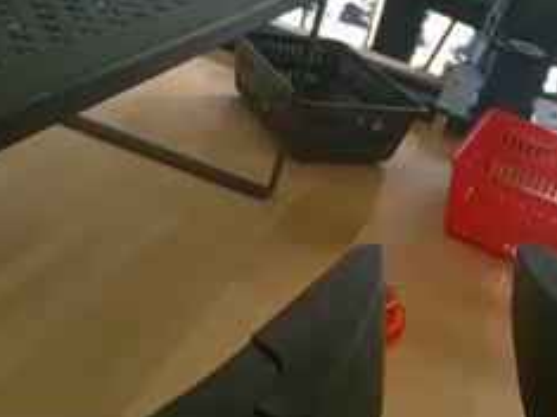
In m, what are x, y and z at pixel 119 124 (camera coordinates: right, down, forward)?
(-0.111, -0.061, 0.562)

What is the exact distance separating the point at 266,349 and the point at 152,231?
1.268ft

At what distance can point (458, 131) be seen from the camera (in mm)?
714

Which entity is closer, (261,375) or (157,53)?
(261,375)

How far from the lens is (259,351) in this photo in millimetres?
75

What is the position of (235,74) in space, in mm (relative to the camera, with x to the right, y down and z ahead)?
(-35, -114, 657)

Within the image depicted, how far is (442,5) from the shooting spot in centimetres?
120.2

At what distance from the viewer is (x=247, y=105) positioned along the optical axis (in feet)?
2.11

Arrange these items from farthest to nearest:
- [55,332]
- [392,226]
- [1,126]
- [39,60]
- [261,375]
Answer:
[392,226] > [55,332] > [39,60] > [1,126] > [261,375]

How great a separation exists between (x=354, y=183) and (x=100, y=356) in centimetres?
26.7

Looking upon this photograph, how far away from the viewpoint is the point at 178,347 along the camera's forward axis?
37.3 cm

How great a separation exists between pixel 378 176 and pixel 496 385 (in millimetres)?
228

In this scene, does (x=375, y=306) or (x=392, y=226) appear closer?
(x=375, y=306)

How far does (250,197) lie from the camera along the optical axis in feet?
1.70

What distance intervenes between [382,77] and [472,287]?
235 millimetres

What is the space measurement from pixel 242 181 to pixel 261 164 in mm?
39

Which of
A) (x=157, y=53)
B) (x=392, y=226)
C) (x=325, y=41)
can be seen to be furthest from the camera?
(x=325, y=41)

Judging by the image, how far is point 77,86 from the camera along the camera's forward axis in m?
0.22

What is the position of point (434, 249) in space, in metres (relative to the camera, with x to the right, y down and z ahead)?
(0.106, 0.028, 0.513)

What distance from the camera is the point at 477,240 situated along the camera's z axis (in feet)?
1.72

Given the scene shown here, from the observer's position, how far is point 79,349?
357 millimetres

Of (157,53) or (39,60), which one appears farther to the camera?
(157,53)

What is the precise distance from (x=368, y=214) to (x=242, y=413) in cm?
47.8
